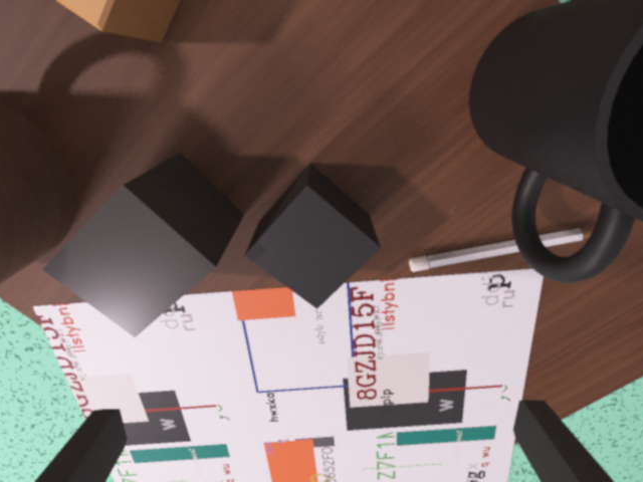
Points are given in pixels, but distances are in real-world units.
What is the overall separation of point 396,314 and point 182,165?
14.4cm

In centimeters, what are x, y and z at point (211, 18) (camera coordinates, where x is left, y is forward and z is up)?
(4.8, 16.5, 9.6)

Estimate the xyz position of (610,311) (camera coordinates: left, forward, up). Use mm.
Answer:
(-175, 226, -43)

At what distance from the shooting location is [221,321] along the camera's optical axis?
0.751 ft

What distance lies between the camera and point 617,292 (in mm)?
221

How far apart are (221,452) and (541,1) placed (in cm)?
32.6

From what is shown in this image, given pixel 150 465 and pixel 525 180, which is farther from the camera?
pixel 150 465

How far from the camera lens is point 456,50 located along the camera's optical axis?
0.556 feet

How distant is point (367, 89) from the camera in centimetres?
17.6

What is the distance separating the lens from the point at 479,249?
0.20 metres

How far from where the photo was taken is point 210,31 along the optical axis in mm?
167

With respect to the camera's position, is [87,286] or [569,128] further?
[87,286]

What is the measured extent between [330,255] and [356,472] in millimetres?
207

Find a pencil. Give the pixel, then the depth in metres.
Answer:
[493, 250], 0.202 metres

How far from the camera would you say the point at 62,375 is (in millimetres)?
247

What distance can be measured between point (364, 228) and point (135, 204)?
91 millimetres

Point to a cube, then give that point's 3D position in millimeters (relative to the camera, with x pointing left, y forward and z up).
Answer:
(313, 238), at (3, 161, 1)

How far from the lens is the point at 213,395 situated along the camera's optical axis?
253mm

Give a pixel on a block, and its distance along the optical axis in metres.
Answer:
(148, 244), 0.143 metres
